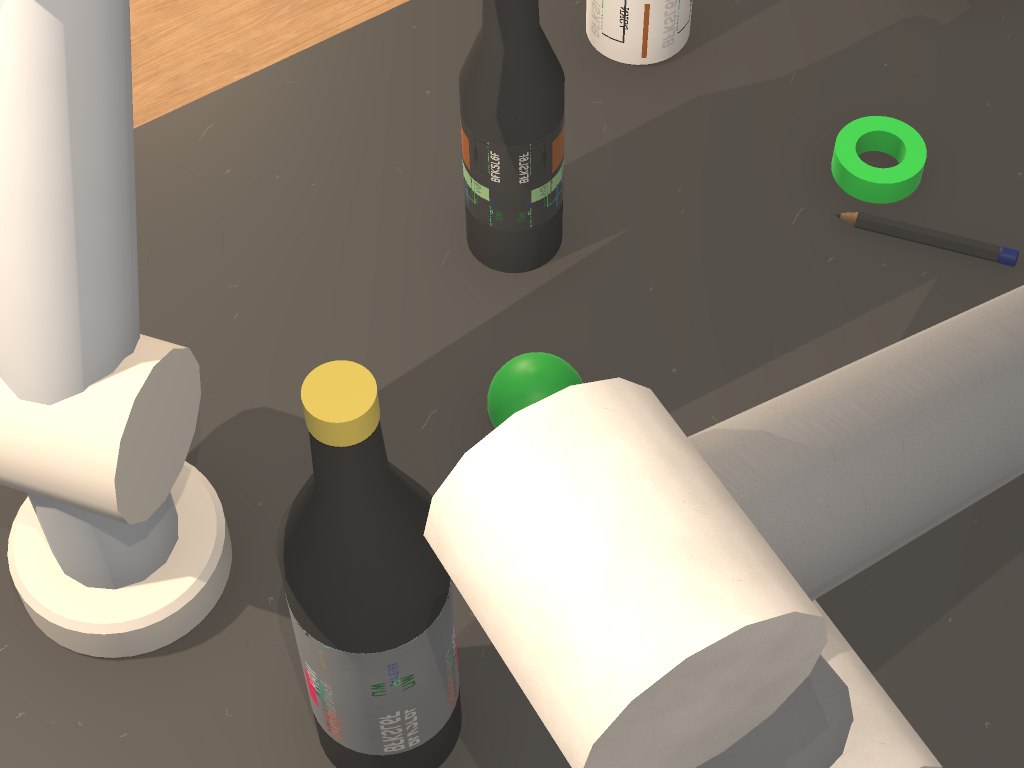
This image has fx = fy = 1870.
[request] Pick the farther one: the bottle at (367, 589) or the pencil at (932, 237).
[reply] the pencil
[request] closer one? point (178, 529) / point (409, 536)
[reply] point (409, 536)
[request] Any idea how far point (101, 70) is from point (178, 529), in inches? Round it.
[reply] 12 inches
[request] What's the distance to point (772, 198) from the camera position, in inches? Round it.
[reply] 47 inches
